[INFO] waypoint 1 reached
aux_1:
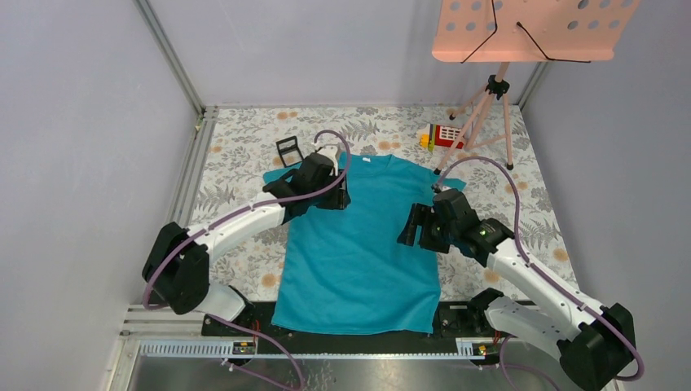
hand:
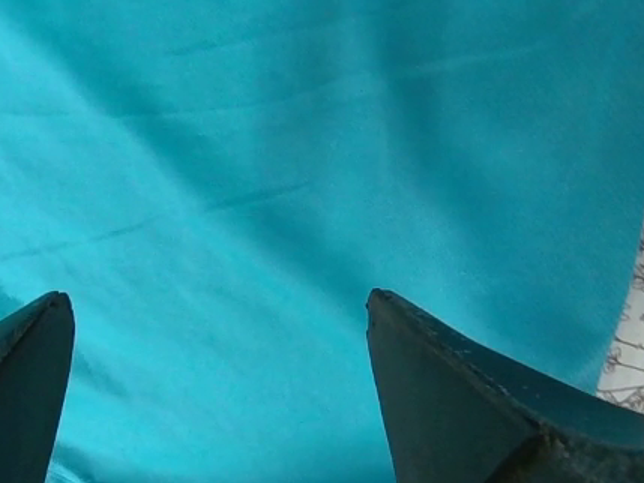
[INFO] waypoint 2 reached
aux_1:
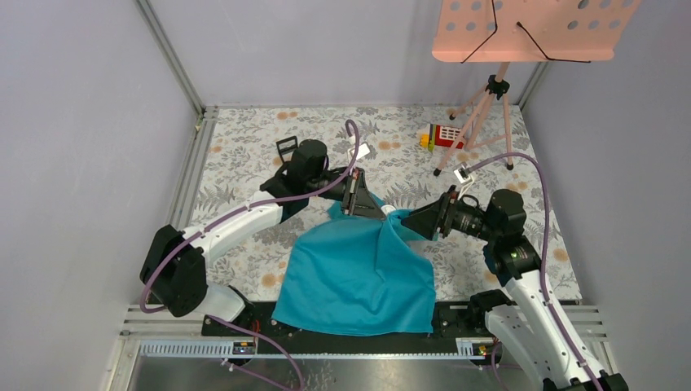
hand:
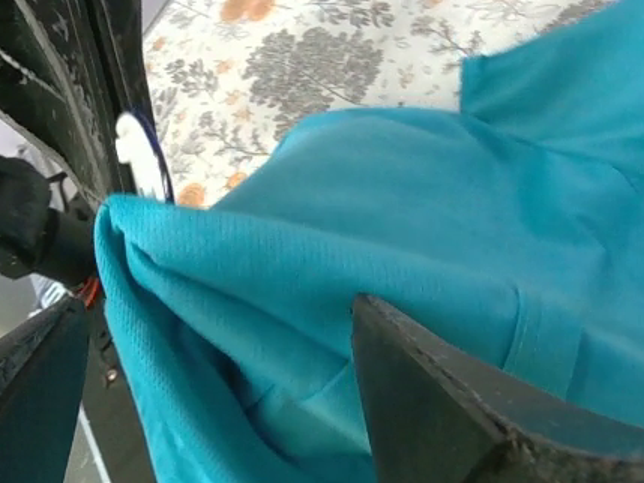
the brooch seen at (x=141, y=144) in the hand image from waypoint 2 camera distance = 160 mm.
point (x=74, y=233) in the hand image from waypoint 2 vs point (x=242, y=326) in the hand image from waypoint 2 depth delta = 418 mm.
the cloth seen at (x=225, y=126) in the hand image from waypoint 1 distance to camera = 243 mm.
